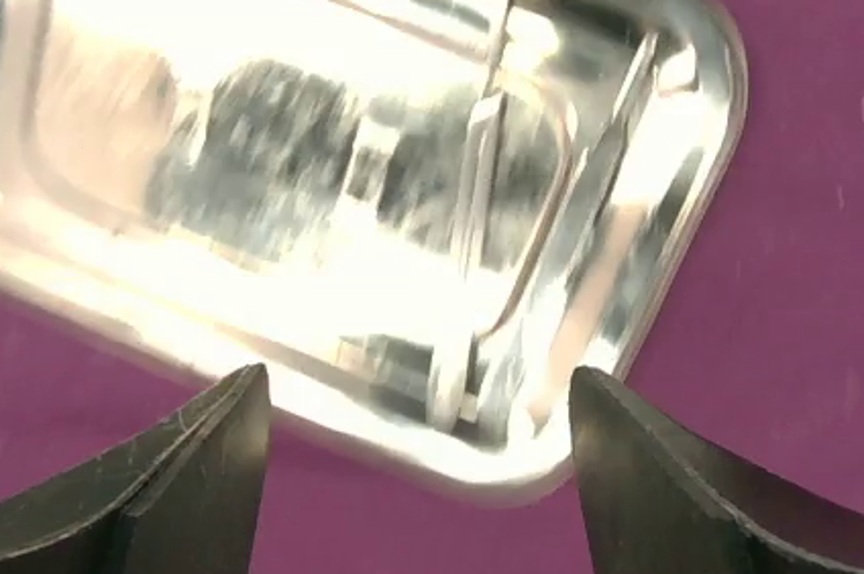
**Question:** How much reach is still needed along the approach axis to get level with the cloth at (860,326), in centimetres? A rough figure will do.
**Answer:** 6

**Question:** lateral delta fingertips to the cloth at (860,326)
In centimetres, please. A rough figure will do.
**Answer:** 13 to the right

